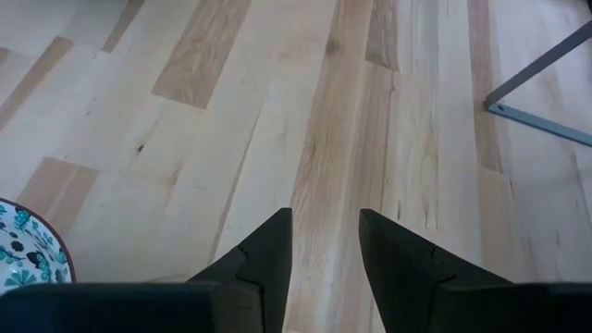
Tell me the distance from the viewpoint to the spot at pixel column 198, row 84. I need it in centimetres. 25.8 cm
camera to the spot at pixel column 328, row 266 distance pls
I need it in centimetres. 22.5 cm
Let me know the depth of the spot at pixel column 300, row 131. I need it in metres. 0.264 m
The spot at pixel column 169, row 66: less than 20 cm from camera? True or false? false
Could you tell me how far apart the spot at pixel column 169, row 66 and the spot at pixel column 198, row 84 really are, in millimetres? 30 mm
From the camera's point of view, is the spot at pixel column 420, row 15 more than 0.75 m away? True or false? false
